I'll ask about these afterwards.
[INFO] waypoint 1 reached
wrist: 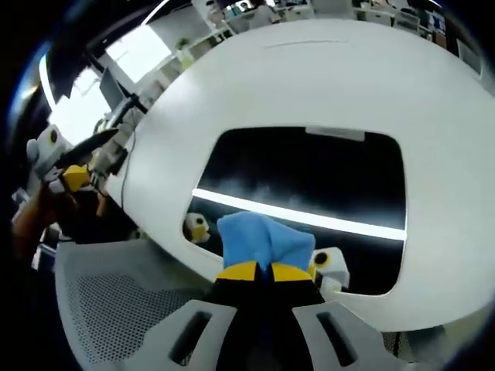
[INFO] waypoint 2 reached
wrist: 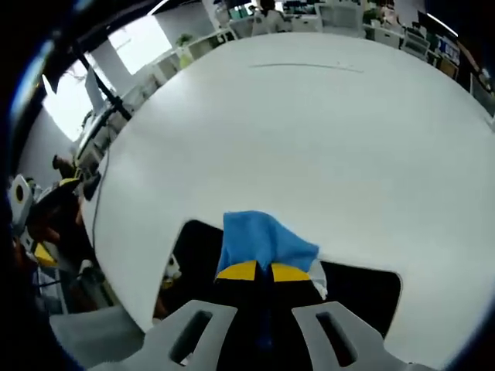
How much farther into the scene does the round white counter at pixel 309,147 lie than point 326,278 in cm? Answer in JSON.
{"result_cm": 6.9}
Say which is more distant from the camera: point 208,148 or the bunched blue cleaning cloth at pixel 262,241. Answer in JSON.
{"result": "point 208,148"}
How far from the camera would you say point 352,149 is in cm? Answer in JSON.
{"result_cm": 16.1}
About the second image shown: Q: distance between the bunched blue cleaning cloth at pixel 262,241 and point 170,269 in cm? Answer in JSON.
{"result_cm": 11.4}
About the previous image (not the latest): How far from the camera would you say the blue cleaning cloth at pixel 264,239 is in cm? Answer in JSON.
{"result_cm": 11.2}
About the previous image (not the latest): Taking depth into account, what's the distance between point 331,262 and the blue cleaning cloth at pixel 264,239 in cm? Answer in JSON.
{"result_cm": 5.7}
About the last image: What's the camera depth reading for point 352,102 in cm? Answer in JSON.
{"result_cm": 19.8}
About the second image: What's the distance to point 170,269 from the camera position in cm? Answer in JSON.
{"result_cm": 14.4}
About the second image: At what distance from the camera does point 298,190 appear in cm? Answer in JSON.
{"result_cm": 15.6}
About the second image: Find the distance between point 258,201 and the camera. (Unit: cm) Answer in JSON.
{"result_cm": 16.2}
